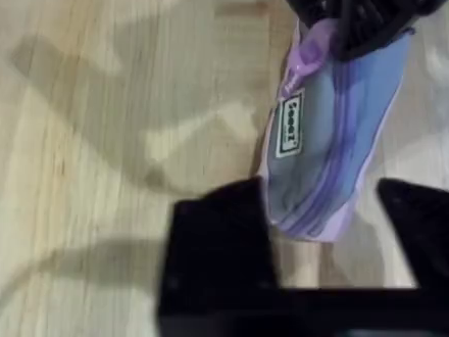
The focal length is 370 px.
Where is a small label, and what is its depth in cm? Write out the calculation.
Location: (288, 147)
Endpoints: (288, 156), (290, 98)
Span in pixels = sqrt((290 - 288)^2 + (156 - 98)^2) = 58 px
Physical span ≈ 3.4 cm
Distance = focal length * physical span / span in pixels = 370 * 3.4 / 58 = 21.7 cm
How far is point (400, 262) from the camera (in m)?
0.267
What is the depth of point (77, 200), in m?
0.256
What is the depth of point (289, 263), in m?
0.259
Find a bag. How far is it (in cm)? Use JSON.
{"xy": [336, 93], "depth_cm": 18.9}
